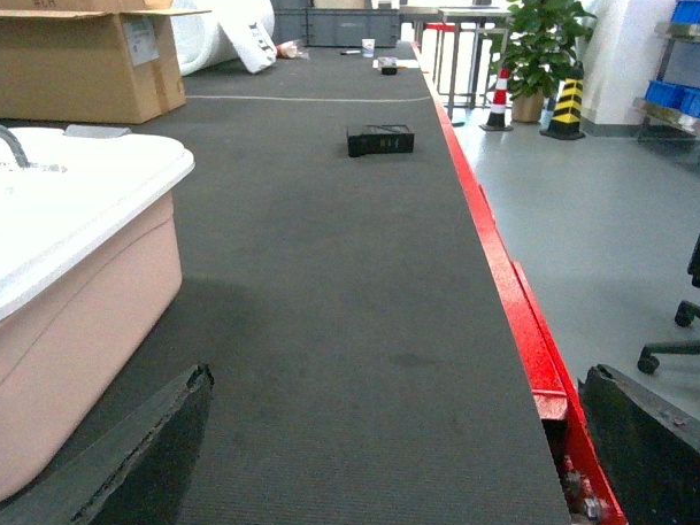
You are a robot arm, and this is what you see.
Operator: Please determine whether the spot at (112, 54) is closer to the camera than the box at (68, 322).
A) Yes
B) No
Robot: B
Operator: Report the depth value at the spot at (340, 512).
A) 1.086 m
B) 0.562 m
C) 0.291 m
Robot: C
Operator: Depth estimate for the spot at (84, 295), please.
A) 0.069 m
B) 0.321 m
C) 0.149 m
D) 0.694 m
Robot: B
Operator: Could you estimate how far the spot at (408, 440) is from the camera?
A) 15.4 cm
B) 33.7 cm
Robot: B
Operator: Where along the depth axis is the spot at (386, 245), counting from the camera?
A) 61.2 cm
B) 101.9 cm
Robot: A
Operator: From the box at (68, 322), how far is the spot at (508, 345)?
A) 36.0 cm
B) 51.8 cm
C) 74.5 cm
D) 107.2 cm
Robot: A
